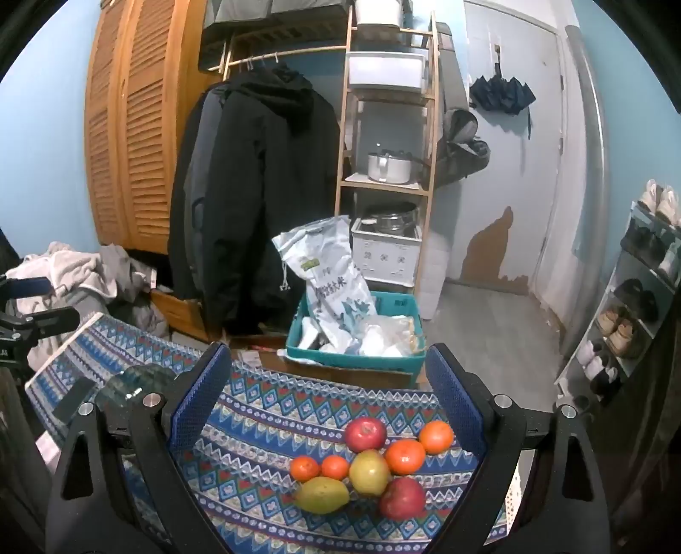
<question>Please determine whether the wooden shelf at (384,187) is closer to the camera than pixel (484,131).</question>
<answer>Yes</answer>
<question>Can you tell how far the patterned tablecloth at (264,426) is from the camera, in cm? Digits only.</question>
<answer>41.2</answer>
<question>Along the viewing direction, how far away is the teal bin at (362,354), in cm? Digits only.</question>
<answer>62.9</answer>
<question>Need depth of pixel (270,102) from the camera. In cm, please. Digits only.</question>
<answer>61.8</answer>
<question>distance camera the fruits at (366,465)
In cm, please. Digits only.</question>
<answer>30.7</answer>
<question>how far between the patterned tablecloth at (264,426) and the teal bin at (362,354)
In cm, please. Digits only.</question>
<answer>30.6</answer>
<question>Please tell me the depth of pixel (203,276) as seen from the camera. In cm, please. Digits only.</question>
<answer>70.8</answer>
